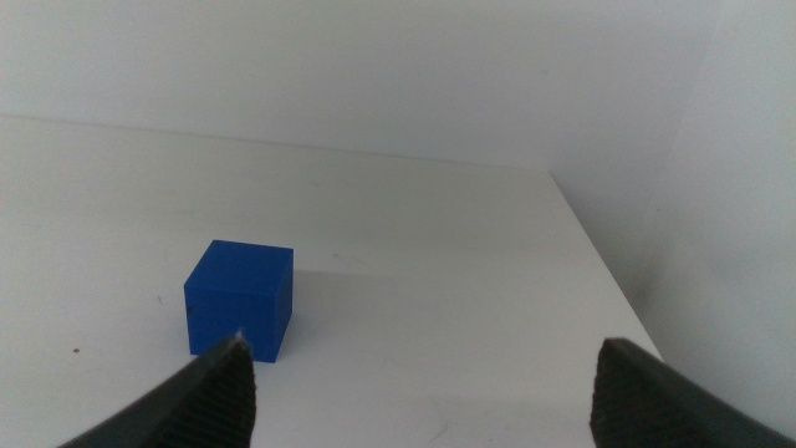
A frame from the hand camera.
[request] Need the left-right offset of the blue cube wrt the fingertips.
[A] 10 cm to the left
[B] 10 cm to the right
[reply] A
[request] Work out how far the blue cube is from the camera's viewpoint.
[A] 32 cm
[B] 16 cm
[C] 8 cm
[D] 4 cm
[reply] A
